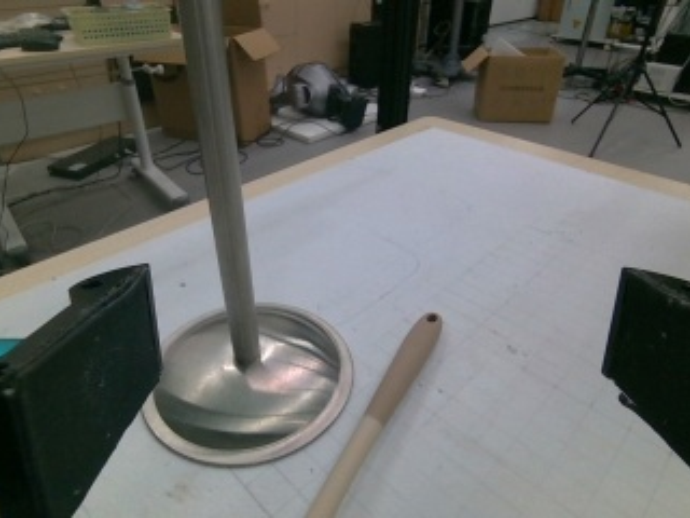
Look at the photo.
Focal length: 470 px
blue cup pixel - Not found
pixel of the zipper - Not in view
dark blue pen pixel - Can't see any dark blue pen
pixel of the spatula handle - [393, 383]
